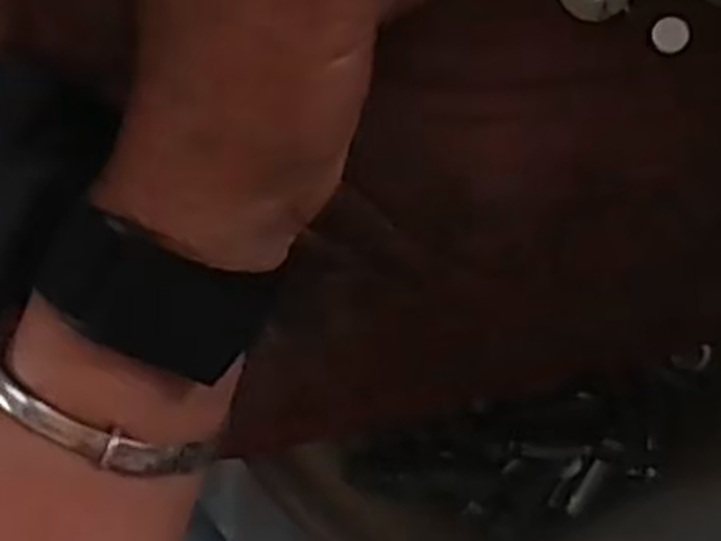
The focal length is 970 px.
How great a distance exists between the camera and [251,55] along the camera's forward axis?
0.658ft

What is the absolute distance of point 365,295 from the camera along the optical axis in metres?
0.291

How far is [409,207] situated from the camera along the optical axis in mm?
269

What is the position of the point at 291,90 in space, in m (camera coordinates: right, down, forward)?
(-0.014, -0.038, 0.205)

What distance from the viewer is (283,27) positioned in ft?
0.655

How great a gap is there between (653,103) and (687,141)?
14mm

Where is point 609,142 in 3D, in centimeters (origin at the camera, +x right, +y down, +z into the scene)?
(7.0, -3.6, 26.4)

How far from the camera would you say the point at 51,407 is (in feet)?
0.728

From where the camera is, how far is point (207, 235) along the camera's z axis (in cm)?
21.4

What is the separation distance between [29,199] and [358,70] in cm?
7.9

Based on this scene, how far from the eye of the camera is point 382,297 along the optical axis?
0.292 metres

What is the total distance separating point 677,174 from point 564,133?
34 millimetres

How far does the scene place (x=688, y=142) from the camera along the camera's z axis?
10.35 inches

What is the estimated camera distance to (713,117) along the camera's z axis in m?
0.261

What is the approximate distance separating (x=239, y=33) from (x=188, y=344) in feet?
0.226

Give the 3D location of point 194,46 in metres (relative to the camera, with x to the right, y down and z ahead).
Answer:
(-0.034, -0.048, 0.205)
